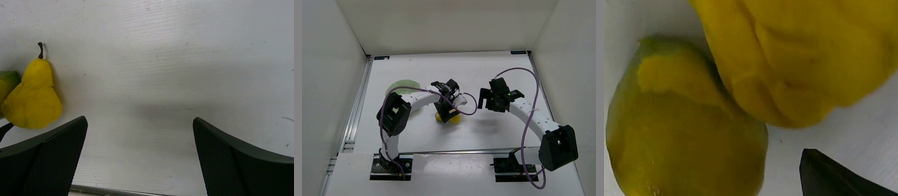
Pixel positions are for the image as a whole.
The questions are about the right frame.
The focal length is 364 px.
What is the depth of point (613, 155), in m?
0.133
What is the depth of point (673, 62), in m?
0.114
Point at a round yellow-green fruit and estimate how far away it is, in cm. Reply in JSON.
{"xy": [685, 153], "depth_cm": 11.9}
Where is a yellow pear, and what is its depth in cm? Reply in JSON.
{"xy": [792, 1], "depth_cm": 8.6}
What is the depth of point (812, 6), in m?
0.085
